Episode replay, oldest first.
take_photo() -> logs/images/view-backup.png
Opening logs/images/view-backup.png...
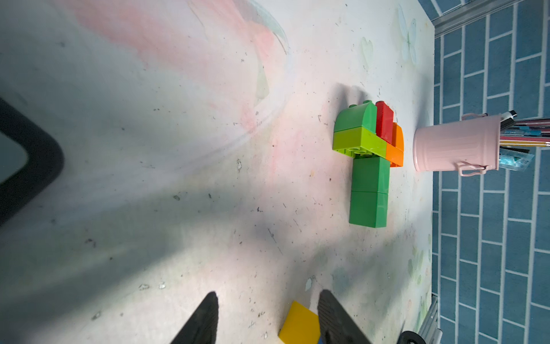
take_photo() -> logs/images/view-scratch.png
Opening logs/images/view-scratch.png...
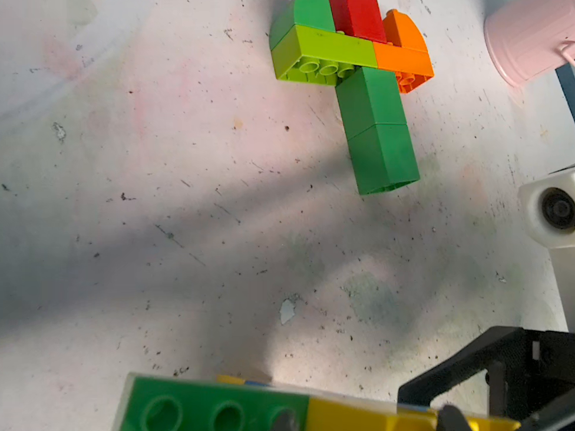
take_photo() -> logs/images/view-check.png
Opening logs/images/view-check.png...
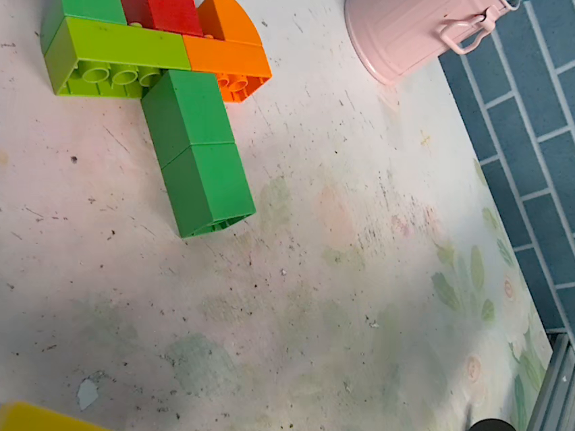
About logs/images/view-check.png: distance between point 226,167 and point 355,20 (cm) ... 26.5
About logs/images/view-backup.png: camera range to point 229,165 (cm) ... 13.7
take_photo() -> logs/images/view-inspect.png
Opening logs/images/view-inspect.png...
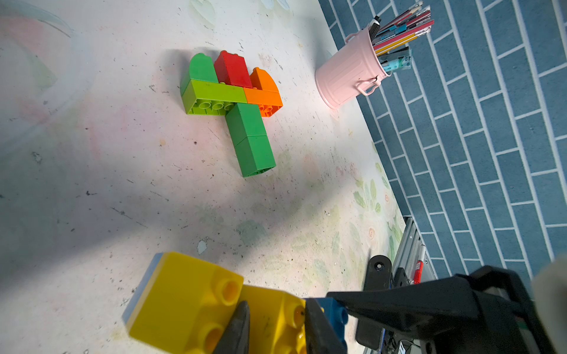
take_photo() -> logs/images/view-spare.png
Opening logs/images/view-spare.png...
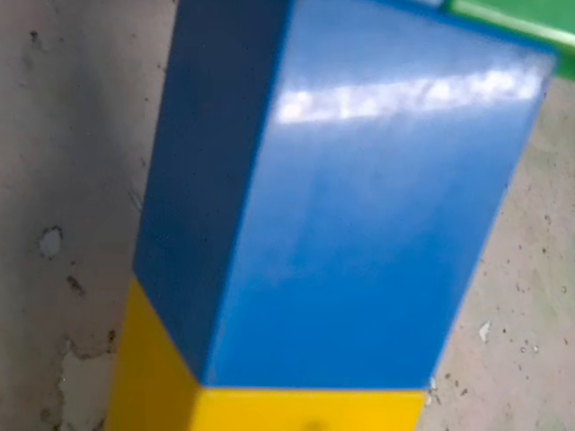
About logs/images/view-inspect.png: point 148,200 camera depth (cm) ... 18.2
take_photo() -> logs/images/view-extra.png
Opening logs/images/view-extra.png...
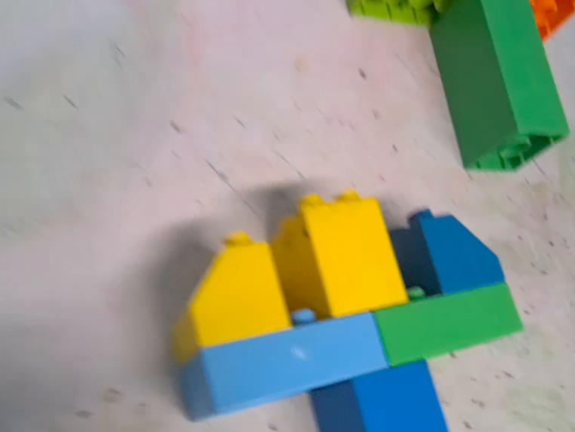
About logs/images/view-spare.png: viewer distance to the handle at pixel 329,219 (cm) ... 6.5
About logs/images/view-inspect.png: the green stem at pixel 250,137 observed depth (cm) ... 23.5
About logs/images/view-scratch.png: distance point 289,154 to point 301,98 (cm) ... 4.1
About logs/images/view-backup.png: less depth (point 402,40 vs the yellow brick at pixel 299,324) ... yellow brick at pixel 299,324
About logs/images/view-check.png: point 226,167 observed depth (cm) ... 24.9
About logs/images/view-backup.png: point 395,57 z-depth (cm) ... 32.8
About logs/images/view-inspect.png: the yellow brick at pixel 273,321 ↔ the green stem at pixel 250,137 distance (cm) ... 19.1
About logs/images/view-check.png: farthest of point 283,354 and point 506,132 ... point 506,132
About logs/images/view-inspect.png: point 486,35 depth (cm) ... 41.7
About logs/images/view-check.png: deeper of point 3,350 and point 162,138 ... point 162,138
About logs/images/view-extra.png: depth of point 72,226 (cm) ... 17.3
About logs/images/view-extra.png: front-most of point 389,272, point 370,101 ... point 389,272
